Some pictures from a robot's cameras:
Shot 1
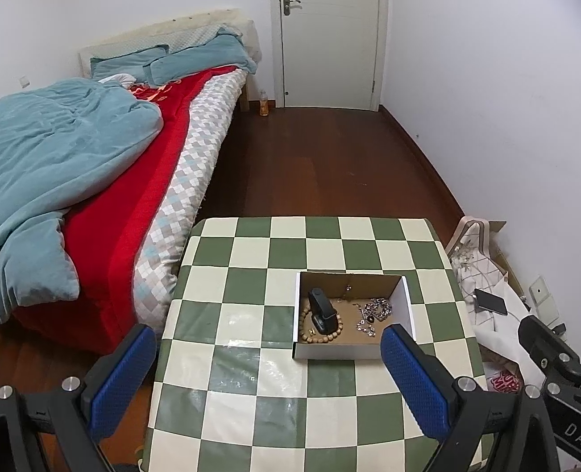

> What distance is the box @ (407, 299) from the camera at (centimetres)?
39.4 cm or so.
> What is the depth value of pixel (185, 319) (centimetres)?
Somewhere near 43.7 cm.
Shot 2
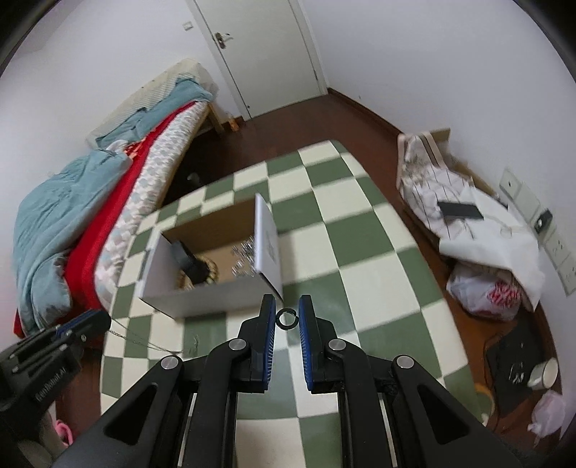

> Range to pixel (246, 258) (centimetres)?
Its depth is about 31.8 cm.
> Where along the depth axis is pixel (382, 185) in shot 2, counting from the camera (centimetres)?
Somewhere near 94.6 cm.
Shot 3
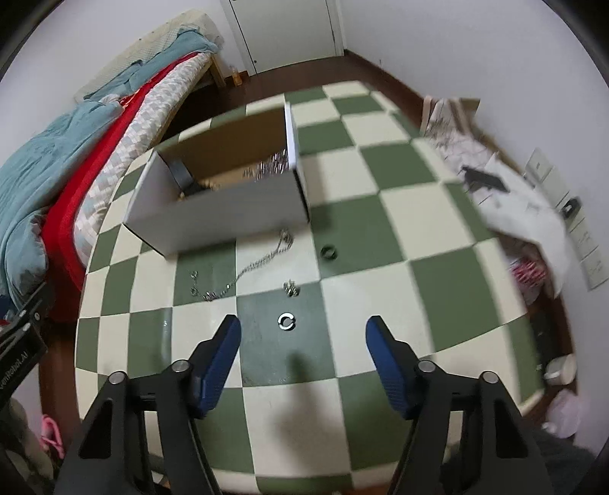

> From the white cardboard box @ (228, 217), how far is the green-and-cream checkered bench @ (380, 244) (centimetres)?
About 13.6 cm.
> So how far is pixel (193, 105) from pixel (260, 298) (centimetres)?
My estimate is 220.3 cm.
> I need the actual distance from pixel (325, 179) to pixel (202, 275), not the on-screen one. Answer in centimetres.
It's about 16.3 cm.
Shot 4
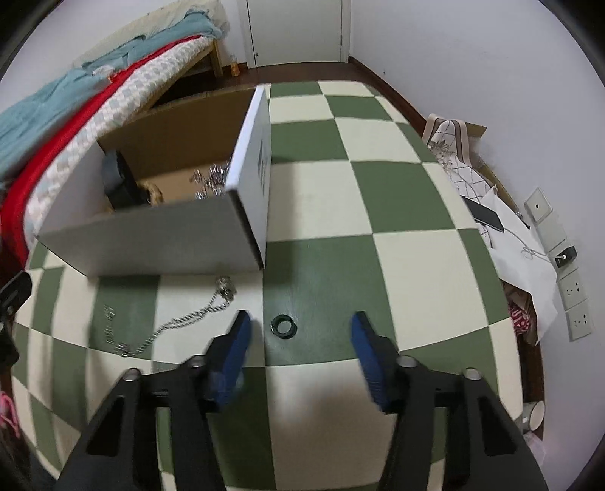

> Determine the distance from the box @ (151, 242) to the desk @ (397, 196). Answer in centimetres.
Roughly 17.5 cm in a straight line.
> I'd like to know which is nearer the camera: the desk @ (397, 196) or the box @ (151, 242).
The box sits closer.
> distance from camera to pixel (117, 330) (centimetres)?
That's 12.5 cm.
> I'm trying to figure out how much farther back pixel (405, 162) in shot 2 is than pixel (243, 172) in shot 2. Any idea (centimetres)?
About 13.1 cm.
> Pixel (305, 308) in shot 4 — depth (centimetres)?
13.3 cm or so.
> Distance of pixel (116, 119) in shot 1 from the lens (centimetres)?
Pixel (116, 119) in shot 1 sits about 68.6 cm away.
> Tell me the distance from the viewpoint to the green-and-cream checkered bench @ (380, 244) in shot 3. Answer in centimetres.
I'd estimate 19.9 cm.
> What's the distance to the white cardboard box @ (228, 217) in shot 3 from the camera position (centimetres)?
That's 19.9 cm.
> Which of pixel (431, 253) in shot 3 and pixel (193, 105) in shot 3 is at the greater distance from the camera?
I'd go with pixel (193, 105) in shot 3.
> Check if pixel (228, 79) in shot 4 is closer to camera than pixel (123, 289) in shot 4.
No
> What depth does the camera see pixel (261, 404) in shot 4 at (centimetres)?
Looks like 10.7 cm.
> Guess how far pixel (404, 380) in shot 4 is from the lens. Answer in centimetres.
Estimated at 6.9 cm.
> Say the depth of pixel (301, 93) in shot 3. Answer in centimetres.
Maybe 36.7 cm.
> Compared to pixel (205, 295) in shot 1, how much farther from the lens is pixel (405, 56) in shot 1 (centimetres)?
Looks like 108.3 cm.
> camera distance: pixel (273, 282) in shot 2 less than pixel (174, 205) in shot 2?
Yes
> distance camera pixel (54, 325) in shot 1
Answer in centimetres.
The depth is 51.2 cm.
